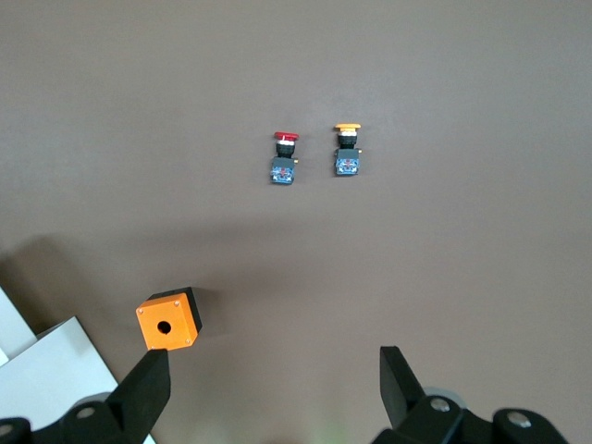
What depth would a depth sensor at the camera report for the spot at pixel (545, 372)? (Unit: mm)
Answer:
Estimated at 637 millimetres.
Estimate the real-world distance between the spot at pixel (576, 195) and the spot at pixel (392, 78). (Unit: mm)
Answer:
Close to 360 millimetres.
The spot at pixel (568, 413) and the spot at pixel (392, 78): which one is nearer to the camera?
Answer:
The spot at pixel (392, 78) is in front.
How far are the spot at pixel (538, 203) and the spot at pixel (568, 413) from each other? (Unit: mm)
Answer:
About 399 millimetres, straight-line.
